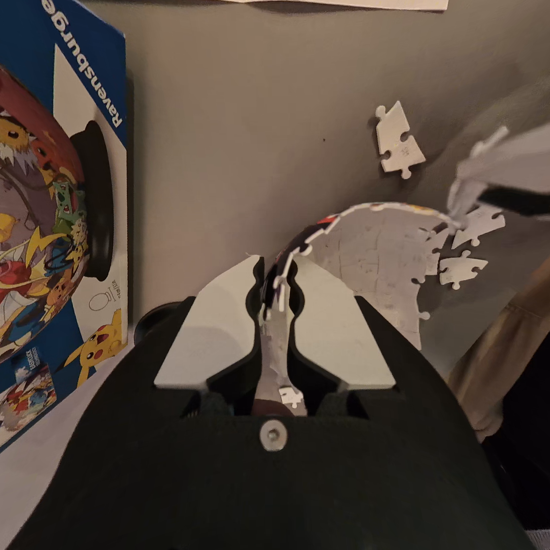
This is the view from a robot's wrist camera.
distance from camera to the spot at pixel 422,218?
The spot at pixel 422,218 lies at roughly 136 mm from the camera.

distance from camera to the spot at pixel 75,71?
The spot at pixel 75,71 lies at roughly 91 mm from the camera.

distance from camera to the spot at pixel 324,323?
The spot at pixel 324,323 lies at roughly 81 mm from the camera.

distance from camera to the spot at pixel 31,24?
The spot at pixel 31,24 lies at roughly 75 mm from the camera.

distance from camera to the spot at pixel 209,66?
The spot at pixel 209,66 lies at roughly 123 mm from the camera.

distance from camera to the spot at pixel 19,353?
The spot at pixel 19,353 lies at roughly 106 mm from the camera.

